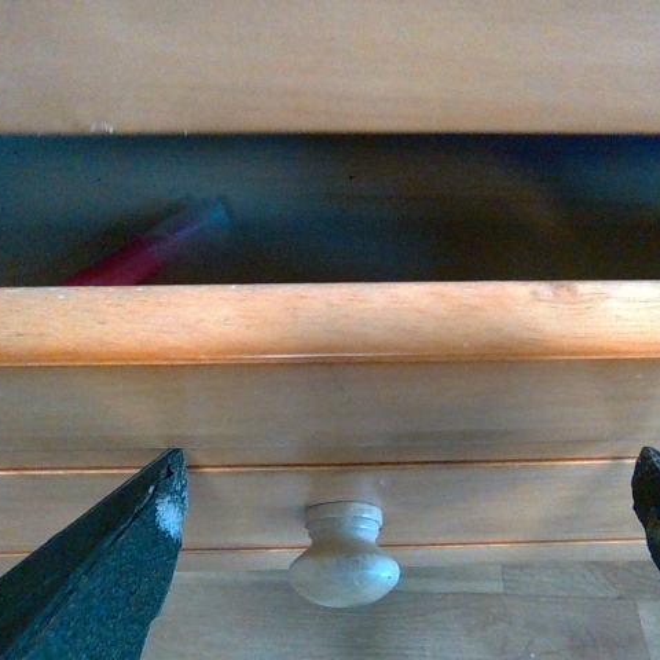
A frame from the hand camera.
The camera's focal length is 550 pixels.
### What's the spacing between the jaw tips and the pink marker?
153 millimetres

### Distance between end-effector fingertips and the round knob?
29 millimetres

